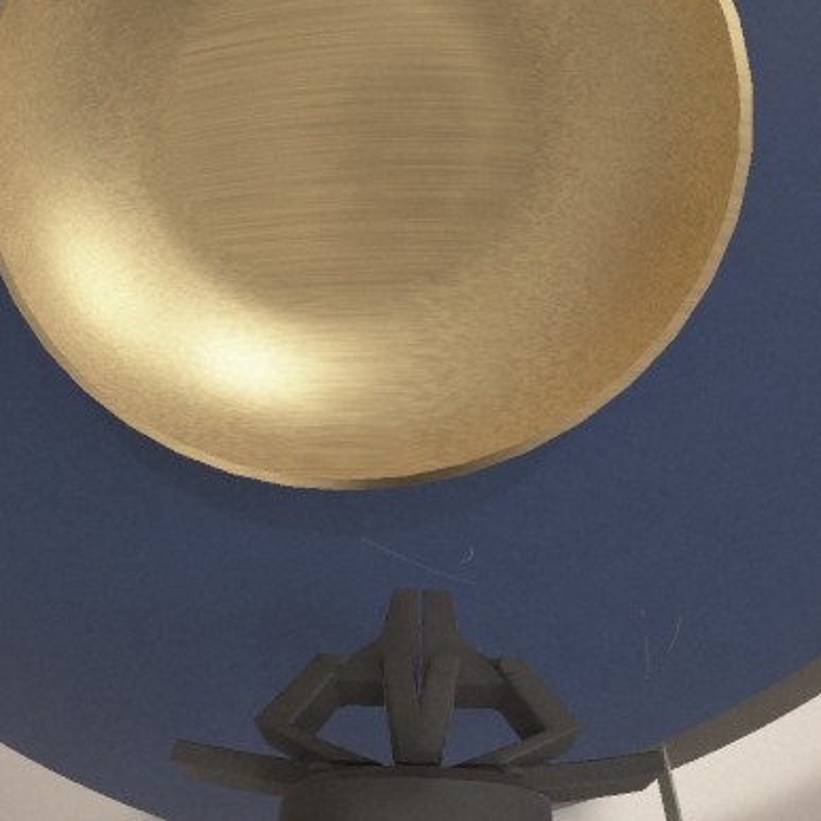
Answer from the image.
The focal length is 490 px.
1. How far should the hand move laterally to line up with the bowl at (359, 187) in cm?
left: 1.6
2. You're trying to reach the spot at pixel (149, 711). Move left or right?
left
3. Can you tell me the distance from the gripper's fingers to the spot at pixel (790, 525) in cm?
16.5
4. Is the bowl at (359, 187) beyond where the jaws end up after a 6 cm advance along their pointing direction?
no
